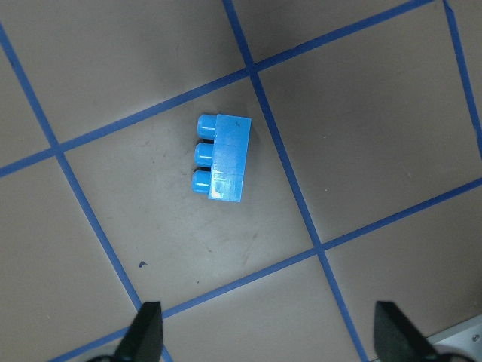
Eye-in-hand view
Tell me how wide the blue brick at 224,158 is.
For the blue brick at 224,158, the width is 2.3 inches.
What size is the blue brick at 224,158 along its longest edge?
The span of the blue brick at 224,158 along its longest direction is 3.8 inches.
